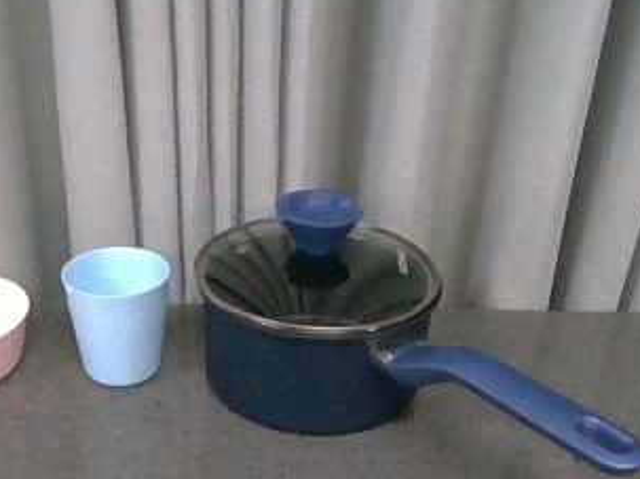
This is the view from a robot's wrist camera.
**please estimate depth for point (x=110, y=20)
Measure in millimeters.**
about 595 millimeters

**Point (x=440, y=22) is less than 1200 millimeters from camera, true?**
yep

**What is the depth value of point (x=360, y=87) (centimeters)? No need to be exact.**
about 68 centimeters

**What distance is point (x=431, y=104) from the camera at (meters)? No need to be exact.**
about 0.66 meters

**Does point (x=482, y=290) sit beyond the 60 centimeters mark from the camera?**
yep

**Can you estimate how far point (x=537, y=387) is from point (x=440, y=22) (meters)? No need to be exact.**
about 0.29 meters

